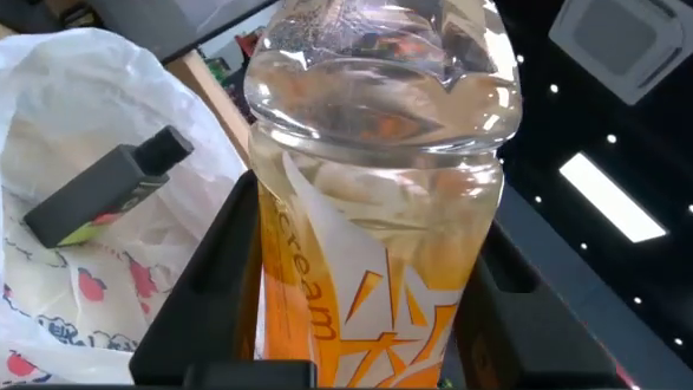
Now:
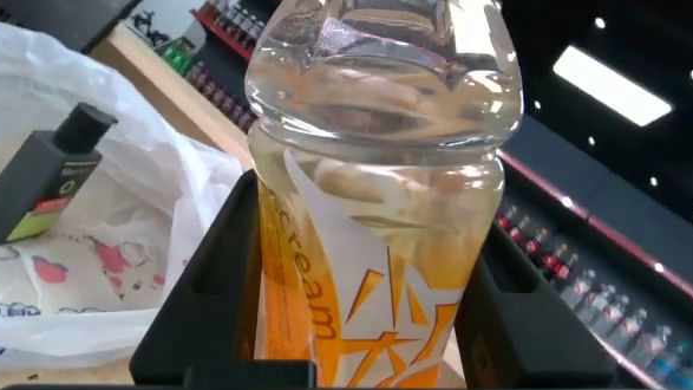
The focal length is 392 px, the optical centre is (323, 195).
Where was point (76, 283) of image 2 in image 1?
[111, 303]
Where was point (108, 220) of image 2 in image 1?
[142, 237]
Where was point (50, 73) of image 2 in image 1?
[140, 88]
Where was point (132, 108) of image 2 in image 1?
[207, 136]
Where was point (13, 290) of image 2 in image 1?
[57, 302]
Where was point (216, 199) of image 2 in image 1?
hidden
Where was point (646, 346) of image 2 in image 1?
out of view
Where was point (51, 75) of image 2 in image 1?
[141, 89]
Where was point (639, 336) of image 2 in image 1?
out of view
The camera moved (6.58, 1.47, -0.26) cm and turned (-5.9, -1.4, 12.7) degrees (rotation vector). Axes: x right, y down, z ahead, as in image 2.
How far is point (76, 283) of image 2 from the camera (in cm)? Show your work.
Match in image 1: (111, 303)
Lens distortion: small
Corrected for the turn = (111, 303) rotated by (5.9, 1.4, -12.7) degrees = (152, 301)
Disparity in x = 152 - 76 = 76 px
Pixels from centre = 152 - 323 = -171 px
Depth = (focal length * move right - pixels from centre * move ahead) / disparity = (392 * 6.58 - (-171) * (-0.26)) / 76 = (2579.36 - 44.46) / 76 = 2534.9 / 76 = 33.4 cm
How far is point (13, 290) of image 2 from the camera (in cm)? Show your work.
Match in image 1: (57, 302)
Lens distortion: small
Corrected for the turn = (57, 302) rotated by (5.9, 1.4, -12.7) degrees = (102, 311)
Disparity in x = 102 - 13 = 89 px
Pixels from centre = 102 - 323 = -221 px
Depth = (focal length * move right - pixels from centre * move ahead) / disparity = (392 * 6.58 - (-221) * (-0.26)) / 89 = (2579.36 - 57.46) / 89 = 2521.9 / 89 = 28.3 cm
